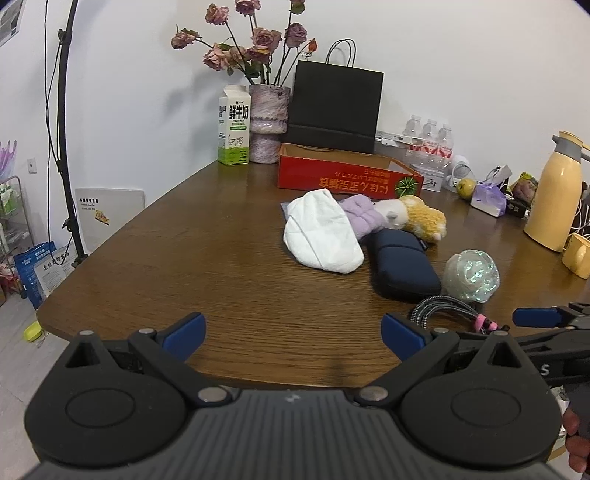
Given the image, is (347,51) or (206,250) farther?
(347,51)

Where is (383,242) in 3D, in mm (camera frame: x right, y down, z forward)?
(109, -4, 323)

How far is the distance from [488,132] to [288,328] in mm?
1027

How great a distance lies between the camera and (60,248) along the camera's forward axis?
3.460ft

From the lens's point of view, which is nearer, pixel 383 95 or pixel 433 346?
pixel 433 346

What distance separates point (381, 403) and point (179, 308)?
215 millimetres

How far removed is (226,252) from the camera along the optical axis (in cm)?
32.5

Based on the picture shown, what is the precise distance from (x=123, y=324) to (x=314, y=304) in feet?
0.584

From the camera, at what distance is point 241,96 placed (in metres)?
0.667

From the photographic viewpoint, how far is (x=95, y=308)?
207mm

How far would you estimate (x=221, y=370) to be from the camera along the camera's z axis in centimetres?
17.9

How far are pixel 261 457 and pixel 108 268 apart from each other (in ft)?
0.998

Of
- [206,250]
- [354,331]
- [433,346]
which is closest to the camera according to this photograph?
[433,346]

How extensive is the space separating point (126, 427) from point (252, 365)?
0.155 m

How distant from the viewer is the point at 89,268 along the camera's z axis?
25.8 centimetres

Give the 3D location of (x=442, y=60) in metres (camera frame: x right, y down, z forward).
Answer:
(0.503, -0.627, 0.673)

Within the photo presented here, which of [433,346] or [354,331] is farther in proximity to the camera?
[354,331]

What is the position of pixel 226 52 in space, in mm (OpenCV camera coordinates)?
(-170, -487, 555)

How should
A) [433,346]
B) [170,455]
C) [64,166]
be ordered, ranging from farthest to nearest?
1. [64,166]
2. [433,346]
3. [170,455]

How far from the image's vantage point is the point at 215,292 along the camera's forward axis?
10.15 inches

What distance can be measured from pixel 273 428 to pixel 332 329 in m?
0.188

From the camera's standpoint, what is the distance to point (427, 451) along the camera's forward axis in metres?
0.038

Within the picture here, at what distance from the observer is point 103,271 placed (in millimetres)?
259
